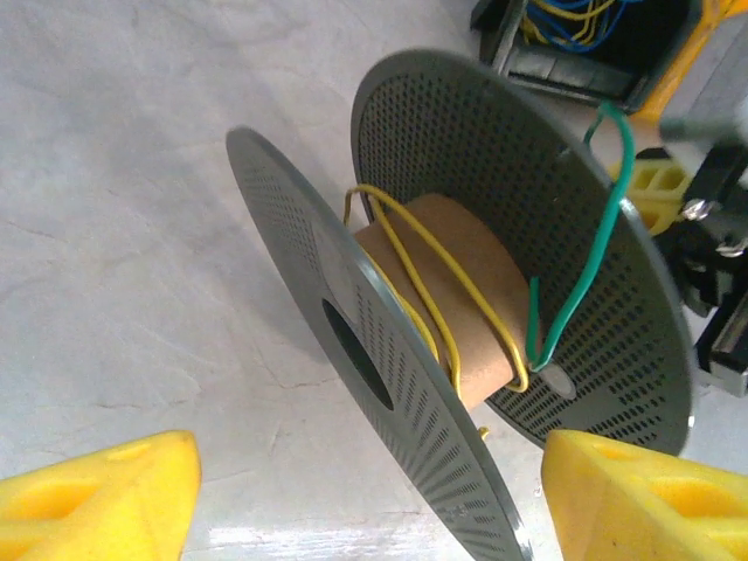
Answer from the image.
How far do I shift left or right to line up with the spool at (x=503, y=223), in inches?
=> right: 1.8 inches
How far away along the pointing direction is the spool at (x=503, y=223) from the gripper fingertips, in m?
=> about 0.085 meters
